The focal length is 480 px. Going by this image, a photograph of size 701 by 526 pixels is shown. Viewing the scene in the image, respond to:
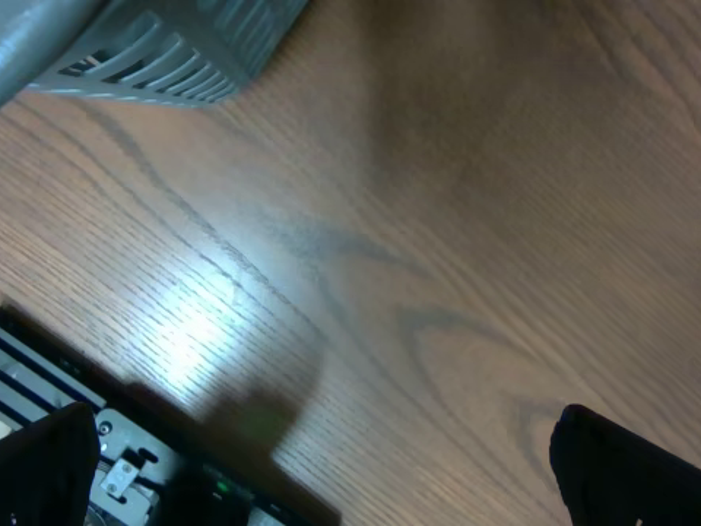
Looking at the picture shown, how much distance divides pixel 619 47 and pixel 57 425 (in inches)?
14.65

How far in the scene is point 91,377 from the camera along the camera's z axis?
33.5 centimetres

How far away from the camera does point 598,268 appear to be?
34.5cm

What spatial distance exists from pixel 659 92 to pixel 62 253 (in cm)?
42.6

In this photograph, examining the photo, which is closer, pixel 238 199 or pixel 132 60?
pixel 132 60

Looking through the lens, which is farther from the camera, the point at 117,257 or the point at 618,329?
the point at 618,329

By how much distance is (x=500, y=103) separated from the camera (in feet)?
1.06

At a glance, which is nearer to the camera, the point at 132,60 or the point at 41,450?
the point at 41,450

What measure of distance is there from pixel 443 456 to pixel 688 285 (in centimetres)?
21.6

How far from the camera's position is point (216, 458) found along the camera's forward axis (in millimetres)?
353

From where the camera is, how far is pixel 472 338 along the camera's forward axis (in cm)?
35.0

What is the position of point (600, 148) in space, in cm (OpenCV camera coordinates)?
(17.0, -7.8, 33.0)

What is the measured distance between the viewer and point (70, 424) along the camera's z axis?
0.275 feet

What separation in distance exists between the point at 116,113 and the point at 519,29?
27.4cm

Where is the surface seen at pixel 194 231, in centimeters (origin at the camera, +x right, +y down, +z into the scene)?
(-11.0, -2.2, 32.8)

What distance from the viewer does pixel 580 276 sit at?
34.5 centimetres

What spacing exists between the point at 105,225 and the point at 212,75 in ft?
0.59

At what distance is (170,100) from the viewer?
0.20 metres

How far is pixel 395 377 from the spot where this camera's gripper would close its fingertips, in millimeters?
266

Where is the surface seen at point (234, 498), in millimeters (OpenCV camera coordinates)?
(-83, 168, 331)

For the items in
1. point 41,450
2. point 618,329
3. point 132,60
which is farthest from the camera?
point 618,329

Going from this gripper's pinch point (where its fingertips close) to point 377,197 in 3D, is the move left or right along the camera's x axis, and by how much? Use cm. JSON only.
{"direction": "right", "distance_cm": 2.5}

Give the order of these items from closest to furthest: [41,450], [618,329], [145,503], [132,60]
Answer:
[41,450], [132,60], [145,503], [618,329]

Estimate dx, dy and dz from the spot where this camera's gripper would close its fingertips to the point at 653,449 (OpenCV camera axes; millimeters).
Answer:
(53, -5, -20)

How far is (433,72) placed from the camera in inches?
12.47

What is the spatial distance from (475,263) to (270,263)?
144 millimetres

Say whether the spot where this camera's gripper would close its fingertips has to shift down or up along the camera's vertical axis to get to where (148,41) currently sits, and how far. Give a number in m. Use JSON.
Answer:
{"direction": "up", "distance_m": 0.089}
